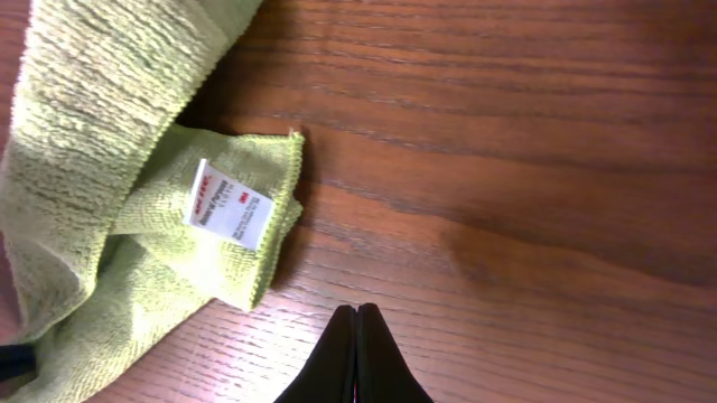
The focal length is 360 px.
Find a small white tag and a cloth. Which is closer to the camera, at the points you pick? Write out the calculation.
Small white tag: pixel (227, 208), depth ~ 12.8 cm
Cloth: pixel (118, 270), depth ~ 16.9 cm
Comparison: 12.8 < 16.9
Answer: small white tag
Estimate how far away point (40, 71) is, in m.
0.122
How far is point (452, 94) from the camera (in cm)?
14.6
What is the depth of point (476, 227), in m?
0.139
